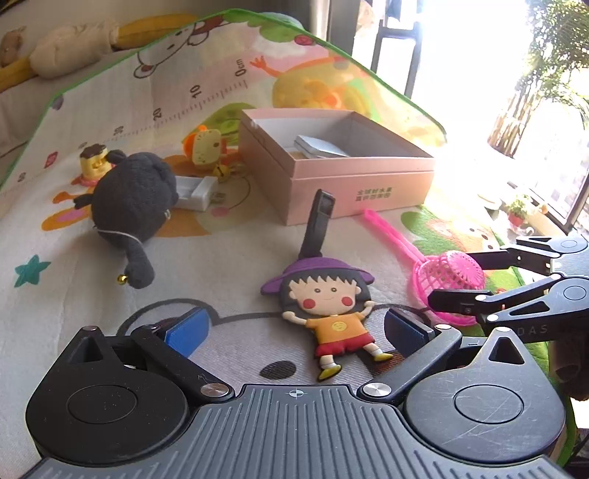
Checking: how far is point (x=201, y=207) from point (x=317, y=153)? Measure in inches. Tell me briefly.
They're about 6.6 inches apart.

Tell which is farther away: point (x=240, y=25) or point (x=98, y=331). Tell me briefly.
point (x=240, y=25)

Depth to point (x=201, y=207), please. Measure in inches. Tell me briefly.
10.6 inches.

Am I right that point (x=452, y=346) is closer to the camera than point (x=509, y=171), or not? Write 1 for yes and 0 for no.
1

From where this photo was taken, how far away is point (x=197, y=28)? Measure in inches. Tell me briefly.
That's 19.6 inches.

